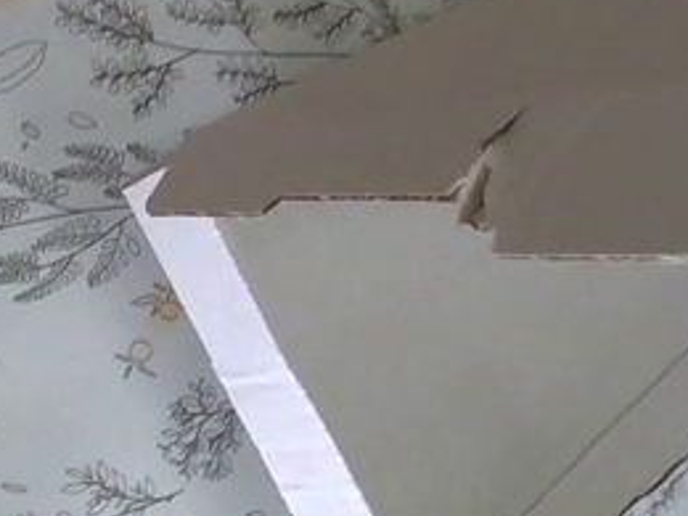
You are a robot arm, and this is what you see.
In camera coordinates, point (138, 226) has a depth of 248 mm.
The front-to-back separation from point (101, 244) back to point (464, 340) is 42 mm.
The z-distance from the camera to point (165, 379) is 253 mm.
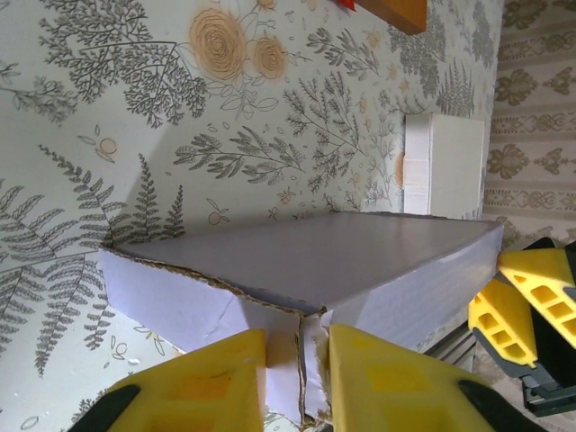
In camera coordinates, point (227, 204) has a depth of 225 mm.
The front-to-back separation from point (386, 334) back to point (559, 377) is 103 mm.
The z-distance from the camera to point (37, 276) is 153 mm.
